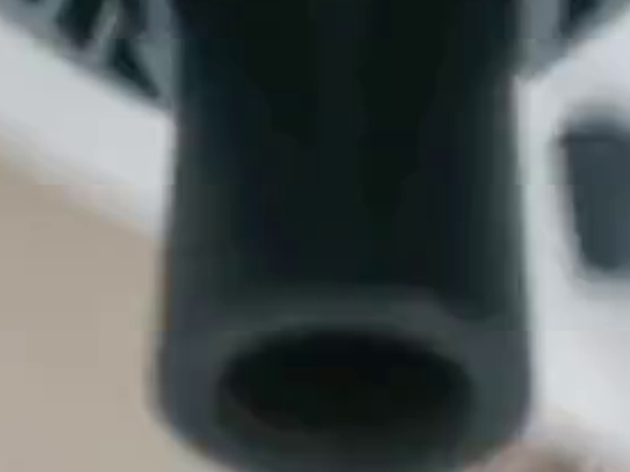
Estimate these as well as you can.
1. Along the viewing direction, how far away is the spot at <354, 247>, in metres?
0.086m from the camera.
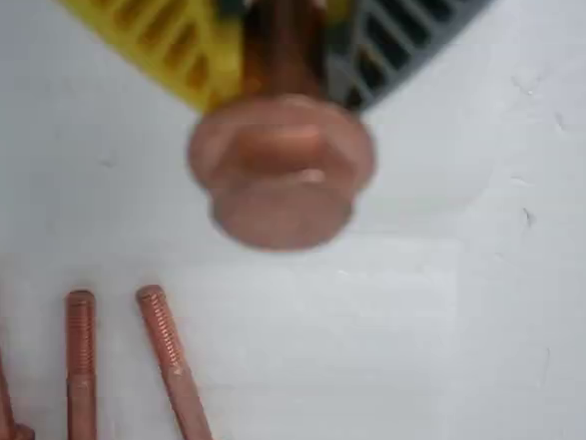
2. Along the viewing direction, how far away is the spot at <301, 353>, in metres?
0.212m from the camera.
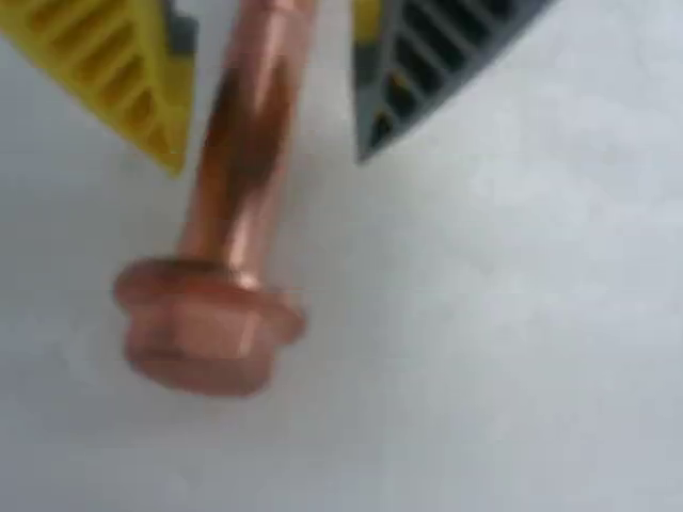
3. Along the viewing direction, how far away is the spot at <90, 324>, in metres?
0.157m from the camera.
